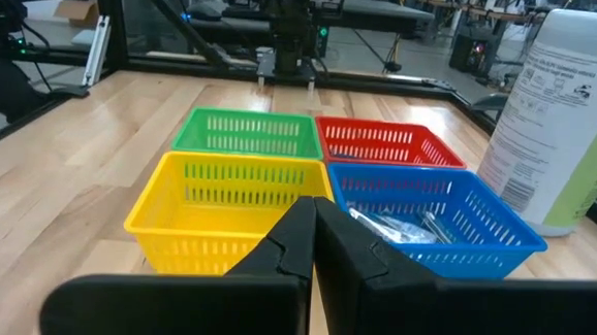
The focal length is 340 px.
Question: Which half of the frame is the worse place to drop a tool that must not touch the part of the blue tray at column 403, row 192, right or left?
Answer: right

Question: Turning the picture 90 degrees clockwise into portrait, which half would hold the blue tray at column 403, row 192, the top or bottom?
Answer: bottom

